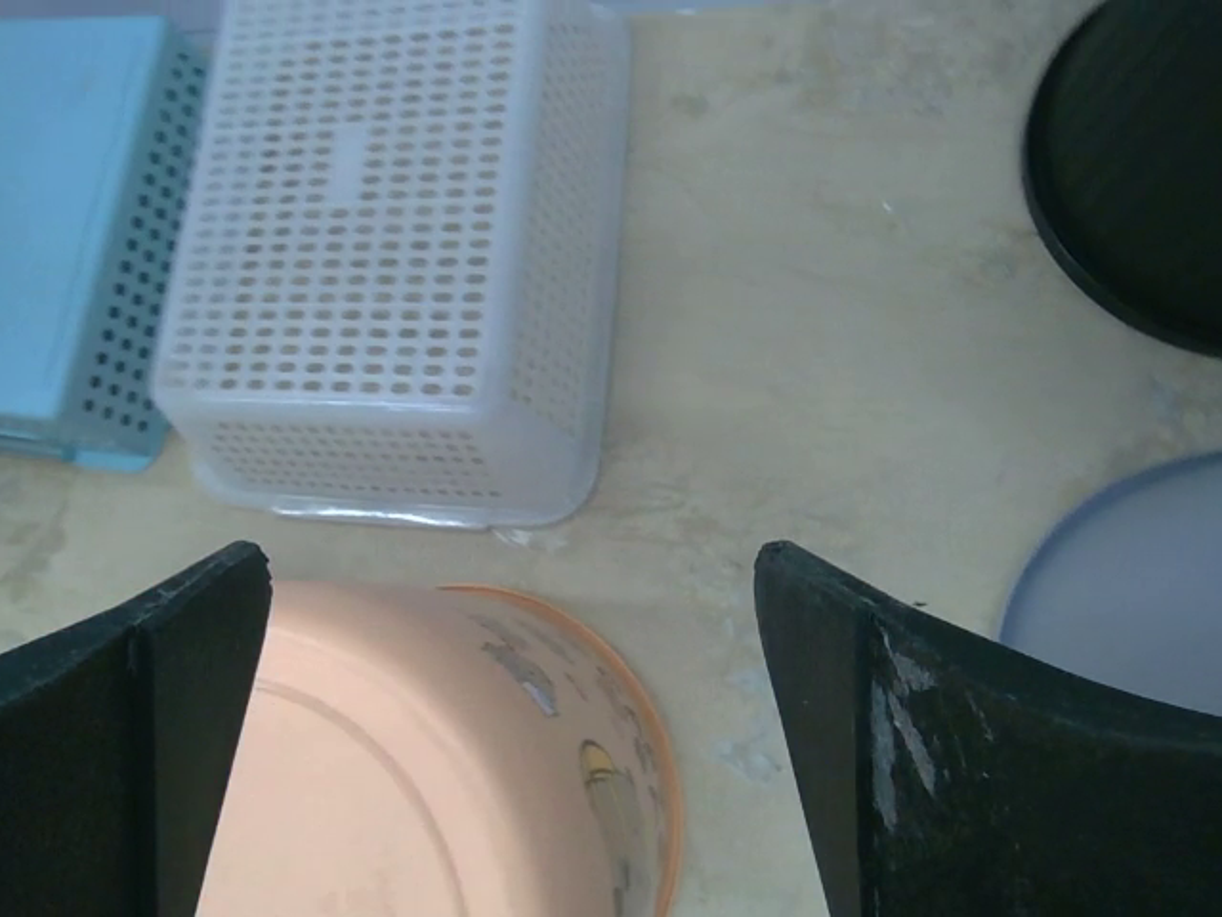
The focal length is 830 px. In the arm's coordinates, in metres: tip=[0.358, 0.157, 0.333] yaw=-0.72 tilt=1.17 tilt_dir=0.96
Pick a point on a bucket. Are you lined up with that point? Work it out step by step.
Bucket: pixel (455, 774)
Where the gripper would land, going straight down: (663, 649)
Error right in the picture ≈ -0.034 m
Error up in the picture ≈ -0.045 m
Picture right, in the arm's axes = (cos(yaw), sin(yaw)) = (cos(-0.72), sin(-0.72)) = (0.752, -0.659)
Picture up, in the arm's axes = (-sin(yaw), cos(yaw)) = (0.659, 0.752)
Move = error right × picture right + error up × picture up = -0.034 × (0.752, -0.659) + (-0.045) × (0.659, 0.752) = (-0.055, -0.011) m
Target = tip + move = (0.358, 0.157) + (-0.055, -0.011) = (0.303, 0.146) m
Length of the move = √((-0.055)² + (-0.011)²) = 0.056 m
Lined up (within 0.02 m)? 0.056 ≥ 0.02, so no
